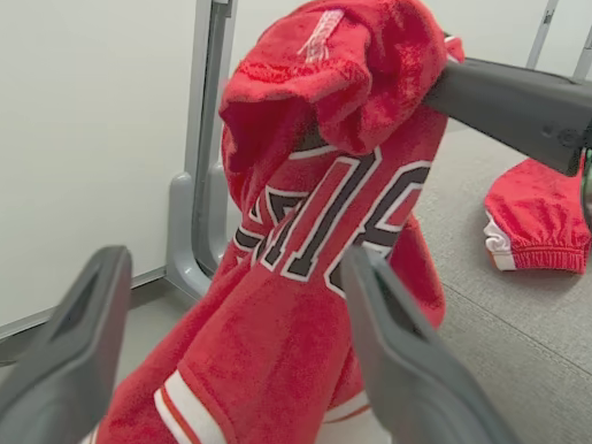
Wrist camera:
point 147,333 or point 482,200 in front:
point 482,200
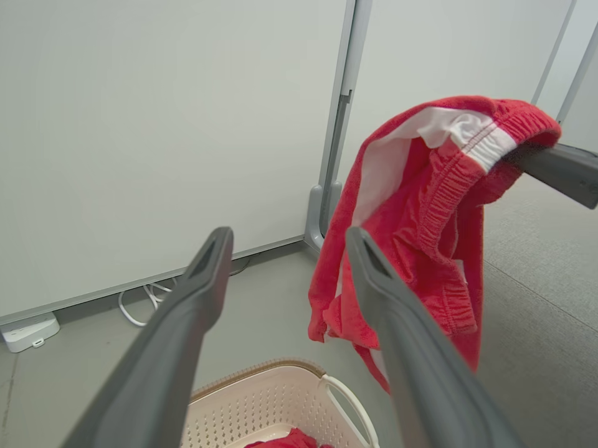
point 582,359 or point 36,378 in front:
point 582,359
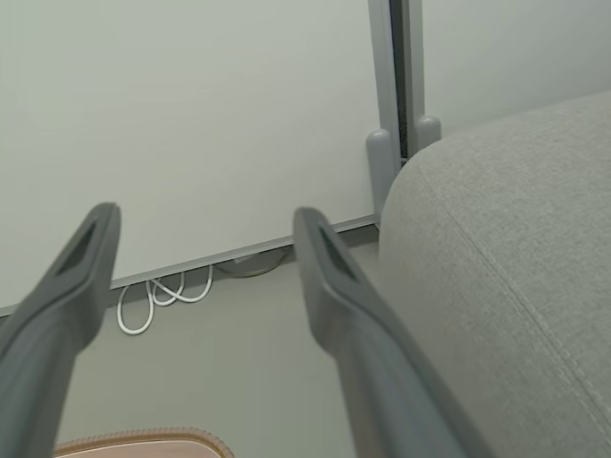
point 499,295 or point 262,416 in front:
point 499,295
